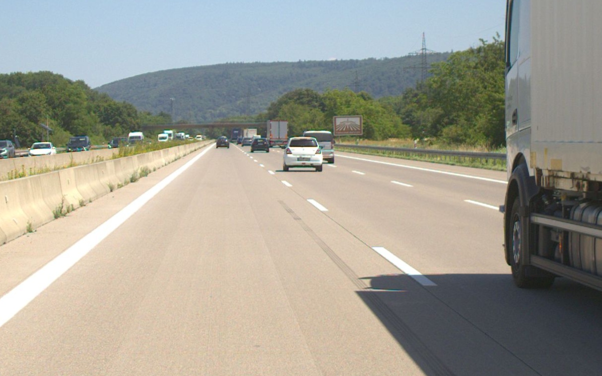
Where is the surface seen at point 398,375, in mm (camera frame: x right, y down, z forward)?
(623, 1186, 11003)

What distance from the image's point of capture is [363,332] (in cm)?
1332

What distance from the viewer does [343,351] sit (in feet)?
39.9

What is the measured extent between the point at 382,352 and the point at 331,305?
335cm

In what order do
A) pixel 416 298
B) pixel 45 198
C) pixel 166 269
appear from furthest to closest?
pixel 45 198 > pixel 166 269 > pixel 416 298

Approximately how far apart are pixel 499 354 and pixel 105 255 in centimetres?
994

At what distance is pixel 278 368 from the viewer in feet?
37.0

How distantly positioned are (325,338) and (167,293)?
3.88m

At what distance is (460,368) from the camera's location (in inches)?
448

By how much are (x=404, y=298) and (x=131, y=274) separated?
367 centimetres

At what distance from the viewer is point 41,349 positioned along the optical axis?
39.7ft

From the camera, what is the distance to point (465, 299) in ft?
53.0

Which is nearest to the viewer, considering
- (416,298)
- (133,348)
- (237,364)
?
(237,364)

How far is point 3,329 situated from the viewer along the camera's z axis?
1342cm

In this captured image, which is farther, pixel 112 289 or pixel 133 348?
pixel 112 289

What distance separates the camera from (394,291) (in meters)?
16.9

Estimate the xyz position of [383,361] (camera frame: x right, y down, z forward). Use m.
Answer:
(0.55, 1.16, 11.61)

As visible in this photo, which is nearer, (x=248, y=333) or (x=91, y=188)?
(x=248, y=333)

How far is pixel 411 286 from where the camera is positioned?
1748 centimetres

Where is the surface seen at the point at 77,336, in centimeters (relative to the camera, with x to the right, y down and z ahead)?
(-168, 111, 1292)

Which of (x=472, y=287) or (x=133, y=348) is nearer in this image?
(x=133, y=348)

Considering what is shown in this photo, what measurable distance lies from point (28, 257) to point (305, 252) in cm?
359

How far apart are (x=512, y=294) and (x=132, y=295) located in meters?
3.70
